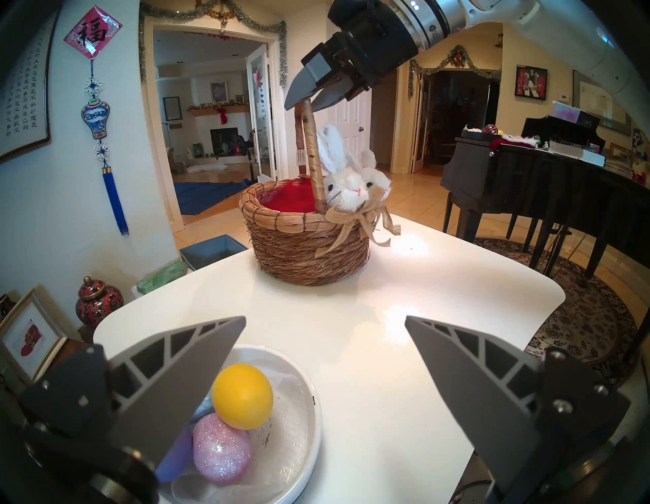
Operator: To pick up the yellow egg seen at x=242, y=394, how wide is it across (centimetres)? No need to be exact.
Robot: 4 centimeters.
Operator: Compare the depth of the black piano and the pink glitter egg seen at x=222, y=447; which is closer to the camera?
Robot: The pink glitter egg.
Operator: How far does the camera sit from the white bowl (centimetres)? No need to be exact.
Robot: 18 centimeters.
